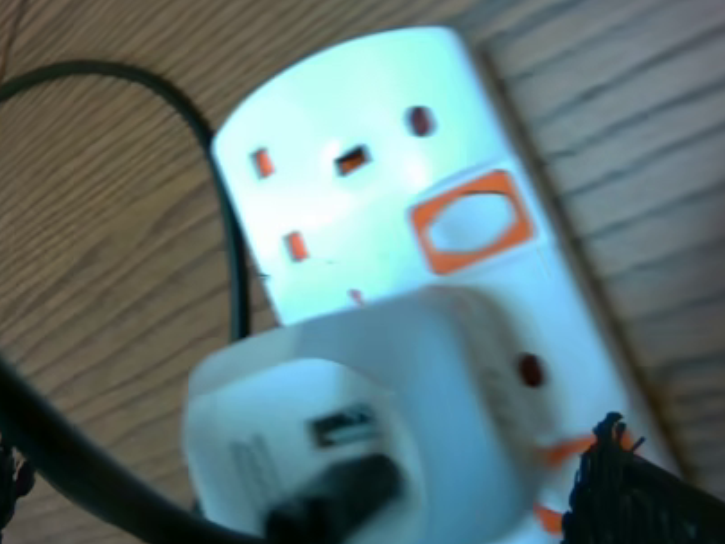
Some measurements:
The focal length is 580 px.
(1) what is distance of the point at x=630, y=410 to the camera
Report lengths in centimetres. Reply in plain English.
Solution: The camera sees the point at x=630, y=410 at a depth of 11.8 cm.
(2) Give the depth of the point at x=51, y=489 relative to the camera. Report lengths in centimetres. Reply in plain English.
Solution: In camera coordinates, the point at x=51, y=489 has a depth of 24.2 cm.
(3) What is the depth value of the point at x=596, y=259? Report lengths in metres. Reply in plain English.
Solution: The point at x=596, y=259 is at a depth of 0.134 m.
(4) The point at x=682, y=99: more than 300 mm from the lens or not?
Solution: no
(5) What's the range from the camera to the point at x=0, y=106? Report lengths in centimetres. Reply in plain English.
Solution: Looking through the camera, the point at x=0, y=106 is about 23.1 cm away.
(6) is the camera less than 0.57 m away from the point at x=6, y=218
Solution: yes
